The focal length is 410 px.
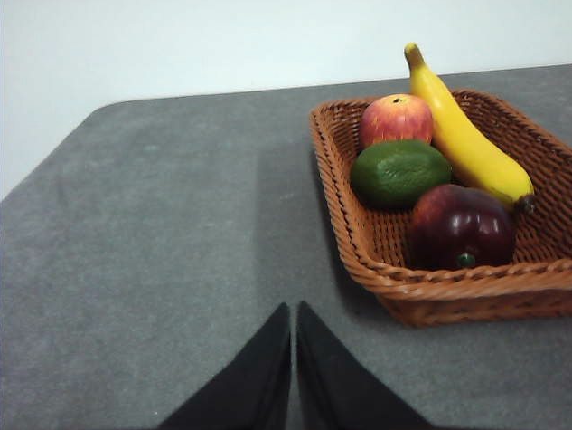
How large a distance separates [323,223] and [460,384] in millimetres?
174

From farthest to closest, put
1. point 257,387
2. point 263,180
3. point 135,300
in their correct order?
point 263,180 → point 135,300 → point 257,387

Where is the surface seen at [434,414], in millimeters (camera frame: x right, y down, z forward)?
(77, 103, 211)

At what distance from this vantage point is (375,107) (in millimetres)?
386

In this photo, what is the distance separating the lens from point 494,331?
0.826 ft

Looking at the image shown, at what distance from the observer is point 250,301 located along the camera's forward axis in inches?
11.34

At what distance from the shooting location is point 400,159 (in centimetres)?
32.5

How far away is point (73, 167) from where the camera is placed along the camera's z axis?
49.5cm

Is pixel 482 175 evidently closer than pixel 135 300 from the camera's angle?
No

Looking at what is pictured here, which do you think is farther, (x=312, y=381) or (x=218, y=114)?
(x=218, y=114)

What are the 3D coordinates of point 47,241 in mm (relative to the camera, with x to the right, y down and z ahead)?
(-211, 23, 369)

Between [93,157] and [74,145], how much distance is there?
0.060 metres

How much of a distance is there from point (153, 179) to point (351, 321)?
11.27 inches

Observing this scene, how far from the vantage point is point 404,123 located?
36.3 centimetres

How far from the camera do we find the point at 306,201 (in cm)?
39.3

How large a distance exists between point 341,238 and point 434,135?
0.201 meters

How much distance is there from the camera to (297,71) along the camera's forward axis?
0.687m
